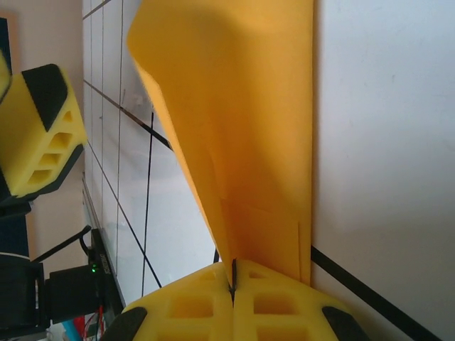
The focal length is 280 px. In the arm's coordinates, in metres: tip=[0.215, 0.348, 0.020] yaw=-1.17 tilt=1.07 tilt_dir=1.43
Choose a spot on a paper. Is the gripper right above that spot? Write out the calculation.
Paper: pixel (249, 106)
Spot straight below the gripper: (259, 270)
Gap right in the picture ≈ 0.008 m (measured parallel to the ground, though from here the point appears left of the landing spot)
Gap up in the picture ≈ 0.055 m
Picture right, in the arm's axes = (cos(yaw), sin(yaw)) = (cos(-1.17), sin(-1.17)) = (0.390, -0.921)
Picture up, in the arm's axes = (-sin(yaw), cos(yaw)) = (0.921, 0.390)
Move = gap right * picture right + gap up * picture up = 0.008 * (0.390, -0.921) + 0.055 * (0.921, 0.390) = (0.054, 0.014) m
New position = tip + move = (0.215, 0.348) + (0.054, 0.014) = (0.269, 0.362) m
Length of the move = sqrt(0.054^2 + 0.014^2) = 0.056 m
Lined up (within 0.02 m)? 0.056 >= 0.02, so no
